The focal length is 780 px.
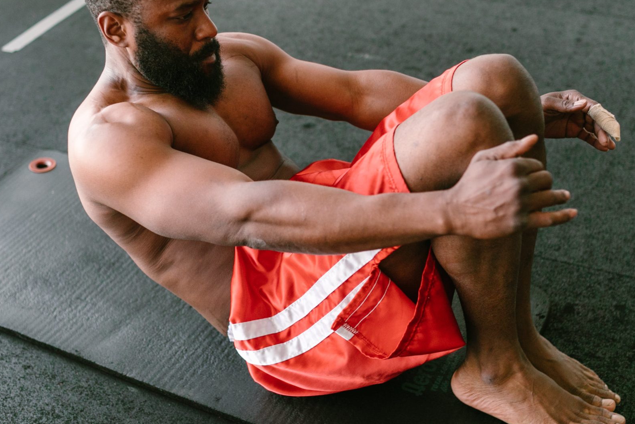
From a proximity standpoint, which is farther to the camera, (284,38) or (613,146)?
(284,38)

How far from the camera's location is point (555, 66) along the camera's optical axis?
3137 millimetres

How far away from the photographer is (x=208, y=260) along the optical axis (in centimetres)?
163

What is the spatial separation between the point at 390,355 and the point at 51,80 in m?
2.31

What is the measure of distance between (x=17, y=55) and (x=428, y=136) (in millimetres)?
2678

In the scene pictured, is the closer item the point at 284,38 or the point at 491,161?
the point at 491,161

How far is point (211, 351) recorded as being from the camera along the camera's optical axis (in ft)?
6.03

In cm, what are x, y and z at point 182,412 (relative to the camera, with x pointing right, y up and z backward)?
(-29, -44, -172)

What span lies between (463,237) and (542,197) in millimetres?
238

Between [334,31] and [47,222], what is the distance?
171cm

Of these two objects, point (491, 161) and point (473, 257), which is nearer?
point (491, 161)

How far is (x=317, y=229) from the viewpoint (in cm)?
123

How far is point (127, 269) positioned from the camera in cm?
213

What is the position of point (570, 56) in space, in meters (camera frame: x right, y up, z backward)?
(1.05, 0.65, -3.22)

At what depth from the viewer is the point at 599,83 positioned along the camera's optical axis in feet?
9.87

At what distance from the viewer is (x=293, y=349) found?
5.01 ft

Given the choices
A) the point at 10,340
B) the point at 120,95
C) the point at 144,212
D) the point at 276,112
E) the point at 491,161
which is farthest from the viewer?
the point at 276,112

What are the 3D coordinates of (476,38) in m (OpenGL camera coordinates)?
(0.70, 0.76, -3.39)

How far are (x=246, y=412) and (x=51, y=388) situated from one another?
18.6 inches

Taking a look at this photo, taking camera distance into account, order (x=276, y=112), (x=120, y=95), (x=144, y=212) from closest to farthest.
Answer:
(x=144, y=212) < (x=120, y=95) < (x=276, y=112)

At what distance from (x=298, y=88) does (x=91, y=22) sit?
7.28ft

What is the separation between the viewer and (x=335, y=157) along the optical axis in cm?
263

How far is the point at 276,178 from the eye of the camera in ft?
5.91
